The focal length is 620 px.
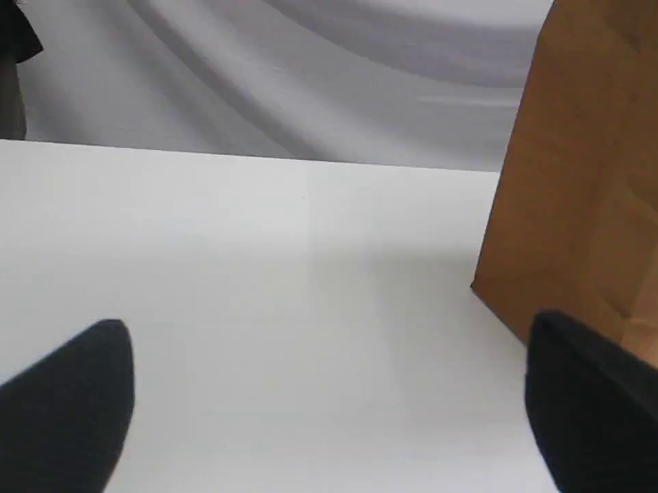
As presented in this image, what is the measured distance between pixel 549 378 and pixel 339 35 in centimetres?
110.5

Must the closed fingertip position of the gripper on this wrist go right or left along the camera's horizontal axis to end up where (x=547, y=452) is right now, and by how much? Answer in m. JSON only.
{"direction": "right", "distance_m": 0.039}

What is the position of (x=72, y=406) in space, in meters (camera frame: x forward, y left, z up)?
(0.096, 0.039, -0.024)

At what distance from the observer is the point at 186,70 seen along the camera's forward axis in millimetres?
1175

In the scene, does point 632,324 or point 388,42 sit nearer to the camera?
point 632,324

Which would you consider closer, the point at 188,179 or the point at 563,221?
the point at 563,221

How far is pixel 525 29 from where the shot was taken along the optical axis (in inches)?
44.14

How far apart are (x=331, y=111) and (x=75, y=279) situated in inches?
32.32

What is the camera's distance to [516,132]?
430 millimetres

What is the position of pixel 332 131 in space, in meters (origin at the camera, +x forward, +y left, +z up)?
(1.225, -0.006, 0.231)

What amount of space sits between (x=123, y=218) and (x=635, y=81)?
412 mm

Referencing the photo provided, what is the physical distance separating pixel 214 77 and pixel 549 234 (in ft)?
2.98

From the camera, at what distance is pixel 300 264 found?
1.661 feet

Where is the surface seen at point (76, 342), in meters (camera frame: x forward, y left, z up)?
(0.106, 0.043, -0.016)

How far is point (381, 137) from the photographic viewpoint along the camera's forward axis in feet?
4.04

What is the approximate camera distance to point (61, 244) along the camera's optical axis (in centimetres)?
50.1

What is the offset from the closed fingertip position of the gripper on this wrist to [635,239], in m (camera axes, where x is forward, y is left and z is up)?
(0.226, -0.170, 0.027)

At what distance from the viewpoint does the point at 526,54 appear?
3.752 ft

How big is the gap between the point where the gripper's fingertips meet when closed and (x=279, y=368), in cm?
28.5

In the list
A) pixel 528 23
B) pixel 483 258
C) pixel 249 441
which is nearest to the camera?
pixel 249 441

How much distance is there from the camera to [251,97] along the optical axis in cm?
119.5

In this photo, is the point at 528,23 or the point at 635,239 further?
the point at 528,23

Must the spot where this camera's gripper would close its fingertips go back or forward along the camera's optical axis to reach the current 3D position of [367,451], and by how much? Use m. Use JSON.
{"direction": "forward", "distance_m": 0.227}

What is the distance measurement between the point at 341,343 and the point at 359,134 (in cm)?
85.4

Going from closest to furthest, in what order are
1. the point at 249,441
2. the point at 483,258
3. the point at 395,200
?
the point at 249,441
the point at 483,258
the point at 395,200

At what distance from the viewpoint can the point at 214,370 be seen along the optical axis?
39.3 cm
